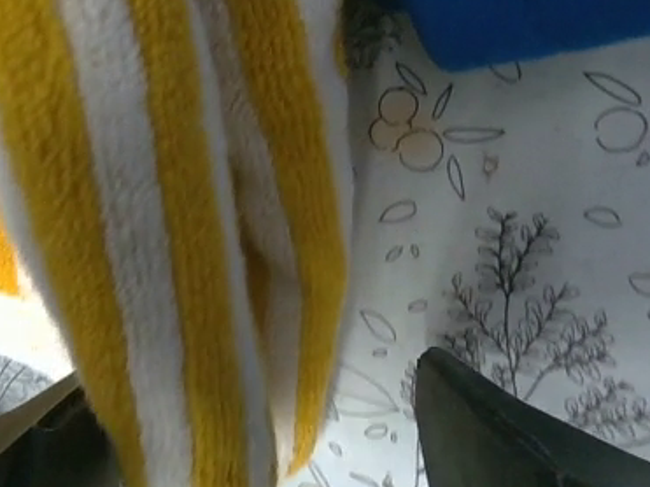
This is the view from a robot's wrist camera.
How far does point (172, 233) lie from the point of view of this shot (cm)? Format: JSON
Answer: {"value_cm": 8.4}
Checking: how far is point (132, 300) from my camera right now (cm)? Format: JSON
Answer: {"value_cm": 8.6}
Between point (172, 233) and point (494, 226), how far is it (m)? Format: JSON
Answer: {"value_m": 0.077}
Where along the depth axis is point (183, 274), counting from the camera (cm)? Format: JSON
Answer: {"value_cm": 8.7}
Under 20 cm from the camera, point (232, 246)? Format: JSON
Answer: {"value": true}
